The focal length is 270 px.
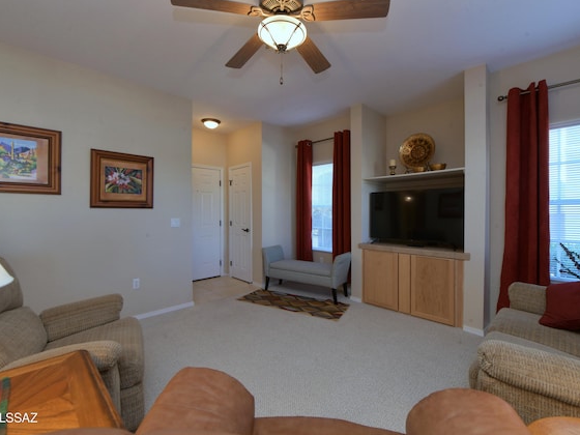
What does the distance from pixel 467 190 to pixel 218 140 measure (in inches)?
156

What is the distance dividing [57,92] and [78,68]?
1.06 feet

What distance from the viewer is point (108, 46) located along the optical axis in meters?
2.31

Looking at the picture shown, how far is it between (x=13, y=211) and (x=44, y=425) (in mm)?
2464

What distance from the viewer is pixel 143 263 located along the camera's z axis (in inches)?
122

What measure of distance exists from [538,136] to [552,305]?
1631 millimetres

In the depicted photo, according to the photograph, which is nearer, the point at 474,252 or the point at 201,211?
the point at 474,252

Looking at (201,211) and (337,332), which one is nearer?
(337,332)

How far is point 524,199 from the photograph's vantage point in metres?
2.72

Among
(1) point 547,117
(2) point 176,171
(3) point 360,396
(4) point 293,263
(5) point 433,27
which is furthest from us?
(4) point 293,263

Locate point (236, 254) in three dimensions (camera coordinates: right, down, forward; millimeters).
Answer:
(-989, 674, 4970)

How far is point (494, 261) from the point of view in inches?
115

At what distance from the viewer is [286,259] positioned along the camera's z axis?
4.70 meters

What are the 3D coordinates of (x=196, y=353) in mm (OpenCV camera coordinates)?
(-808, 1167, 2311)

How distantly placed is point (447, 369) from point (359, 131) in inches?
110

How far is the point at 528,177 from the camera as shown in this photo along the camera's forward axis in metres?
2.68

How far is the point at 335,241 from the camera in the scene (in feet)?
13.8

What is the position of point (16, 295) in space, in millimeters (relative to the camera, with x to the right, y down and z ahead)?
(-1716, 489, 1637)

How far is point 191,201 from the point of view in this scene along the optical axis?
349 centimetres

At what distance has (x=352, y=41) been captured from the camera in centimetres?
233

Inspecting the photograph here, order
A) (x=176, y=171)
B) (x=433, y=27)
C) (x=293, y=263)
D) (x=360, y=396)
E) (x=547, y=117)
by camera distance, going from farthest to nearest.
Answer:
(x=293, y=263) → (x=176, y=171) → (x=547, y=117) → (x=433, y=27) → (x=360, y=396)

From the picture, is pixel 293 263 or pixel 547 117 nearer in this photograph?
pixel 547 117

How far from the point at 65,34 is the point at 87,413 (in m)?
2.79
